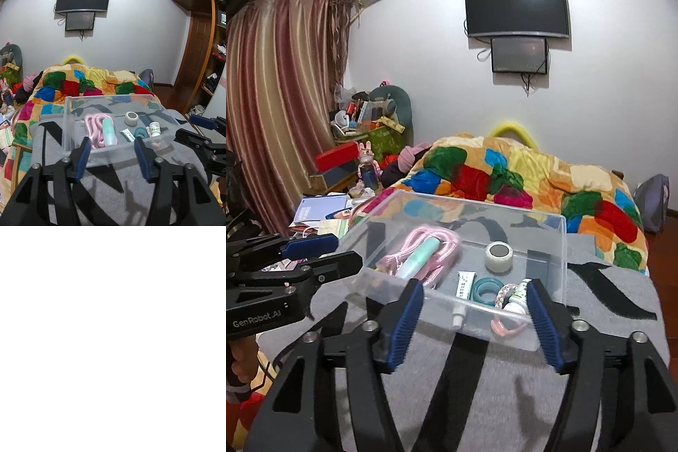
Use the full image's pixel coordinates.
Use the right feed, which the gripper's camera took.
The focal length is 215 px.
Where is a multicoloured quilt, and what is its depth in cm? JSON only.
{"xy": [529, 177], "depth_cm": 79.5}
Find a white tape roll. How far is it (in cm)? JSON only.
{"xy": [499, 256], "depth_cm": 28.0}
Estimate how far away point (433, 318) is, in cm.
21.1
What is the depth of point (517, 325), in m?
0.169
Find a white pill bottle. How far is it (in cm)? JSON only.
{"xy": [518, 301], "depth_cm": 21.6}
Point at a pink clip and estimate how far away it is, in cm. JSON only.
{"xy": [507, 327], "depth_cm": 17.5}
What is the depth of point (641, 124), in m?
1.083
